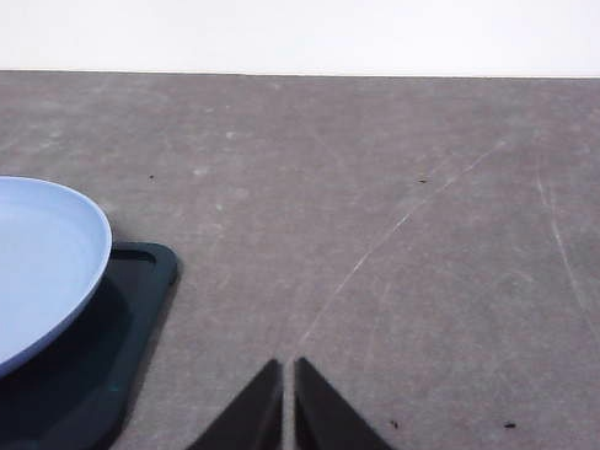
How far would I have to move to get from pixel 572,330 to pixel 105,49 in a straight line (cm)? Roughly is fine. Say it as you would aloud. sixty-two centimetres
Which is nearer to the camera, would you say: pixel 271,0 or pixel 572,330? pixel 572,330
Depth estimate for pixel 326,368, please. [cm] Roughly is fine. Say it as you would aloud. twenty-eight centimetres
Estimate the distance between the camera and pixel 105,49. [cm] Roughly is fine. Say it as you would aloud. seventy centimetres
Tell me how far into the scene pixel 273,428 sits, measured from the camera. [cm] Roughly is fine. Say it as you would aloud. nine centimetres
Find the real distance, not the image one, between pixel 273,428 and pixel 271,0. [cm] Roughly is fine. Say it as you would aloud. sixty-five centimetres
What depth does the camera see pixel 337,320 at (cm)? Roughly is fine. Say it as you would aloud. thirty-one centimetres
What's the depth to pixel 561,229 (cm)? Roughly is fine. Say it as you would aloud. forty centimetres
